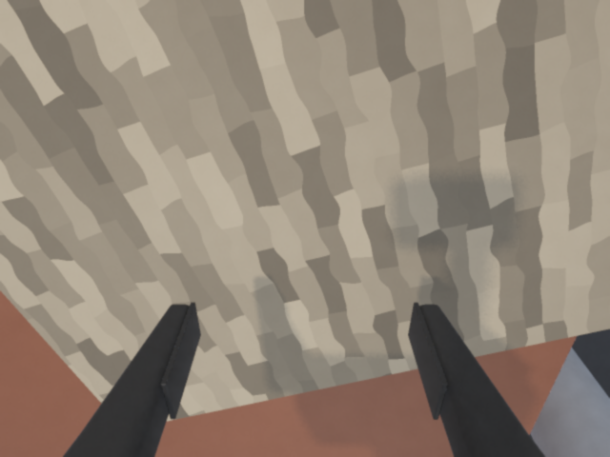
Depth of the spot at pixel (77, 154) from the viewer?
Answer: 6.9 inches from the camera.
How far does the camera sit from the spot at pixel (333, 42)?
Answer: 5.9 inches from the camera.
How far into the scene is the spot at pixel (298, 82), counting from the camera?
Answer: Close to 6.2 inches.
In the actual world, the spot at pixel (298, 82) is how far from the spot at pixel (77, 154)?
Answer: Close to 4.0 inches.
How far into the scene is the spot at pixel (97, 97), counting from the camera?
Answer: 6.4 inches from the camera.
